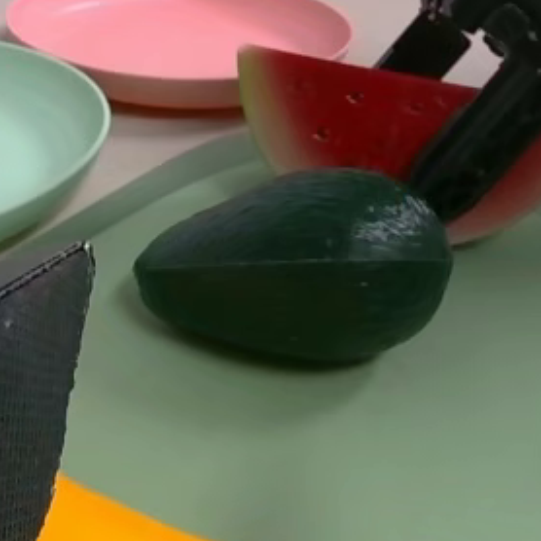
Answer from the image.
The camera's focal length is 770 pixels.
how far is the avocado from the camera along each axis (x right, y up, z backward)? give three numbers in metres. (0.010, -0.017, -0.205)
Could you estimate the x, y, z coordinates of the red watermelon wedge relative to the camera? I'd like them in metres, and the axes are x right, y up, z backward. (0.011, 0.031, -0.271)
